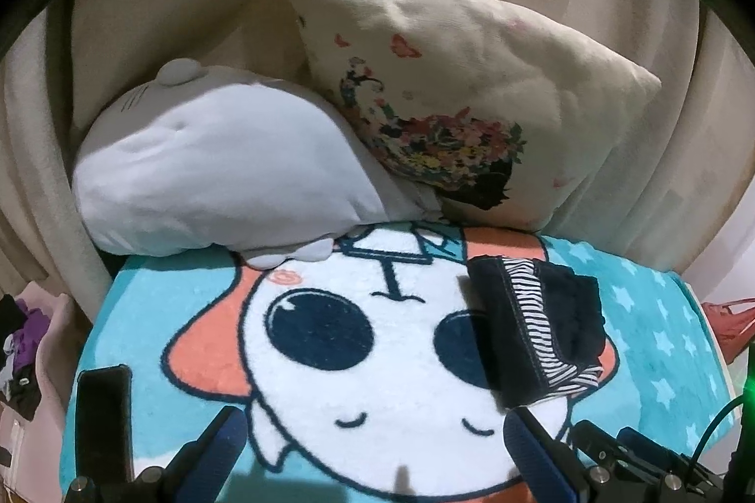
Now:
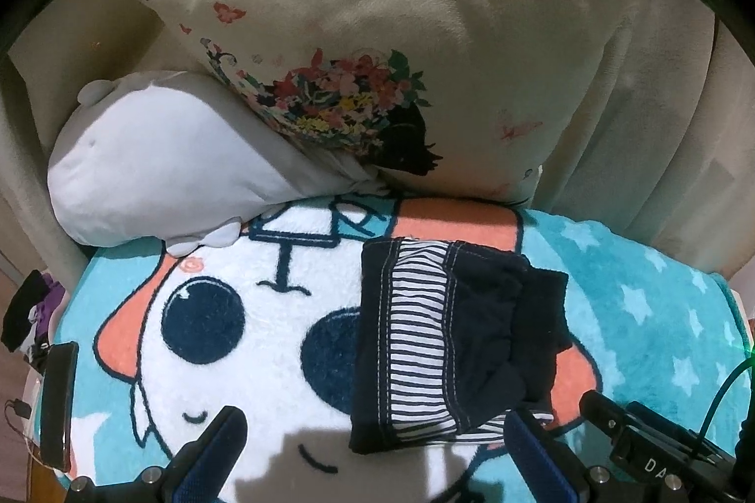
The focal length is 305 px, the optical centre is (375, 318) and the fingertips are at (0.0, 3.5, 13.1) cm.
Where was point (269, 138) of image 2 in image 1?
[374, 163]
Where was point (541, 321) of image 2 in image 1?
[591, 308]
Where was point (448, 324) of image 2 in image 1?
[547, 312]
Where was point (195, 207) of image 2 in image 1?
[309, 217]
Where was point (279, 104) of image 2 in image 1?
[403, 138]
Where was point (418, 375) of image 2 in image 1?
[542, 345]
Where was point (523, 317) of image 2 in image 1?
[580, 306]
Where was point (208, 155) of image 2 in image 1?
[330, 165]
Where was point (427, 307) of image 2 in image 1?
[537, 301]
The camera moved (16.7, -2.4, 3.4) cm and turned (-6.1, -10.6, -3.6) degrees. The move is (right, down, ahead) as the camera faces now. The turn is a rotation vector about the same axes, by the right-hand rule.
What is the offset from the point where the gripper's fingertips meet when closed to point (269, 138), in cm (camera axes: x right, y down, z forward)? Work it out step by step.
Same point in image 1: (374, 163)
Lens distortion: too large to triangulate
Estimated depth ≈ 24.4 cm
Right of the camera ≈ -10.3 cm
Down from the camera ≈ -17.4 cm
Offset = (right, down, depth) - fingertips = (-10.3, -17.4, 24.4) - (0.0, 3.5, 13.1) = (-10.3, -20.9, 11.3) cm
If I closed now, would that point be between the fingertips? no
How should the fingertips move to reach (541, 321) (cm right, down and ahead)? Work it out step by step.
Same point in image 1: (591, 308)
Lens distortion: too large to triangulate
Estimated depth ≈ 18.6 cm
Right of the camera ≈ 11.3 cm
Down from the camera ≈ 0.2 cm
Offset = (right, down, depth) - fingertips = (11.3, 0.2, 18.6) - (0.0, 3.5, 13.1) = (11.3, -3.3, 5.5) cm
If I closed now, would that point be between the fingertips? no
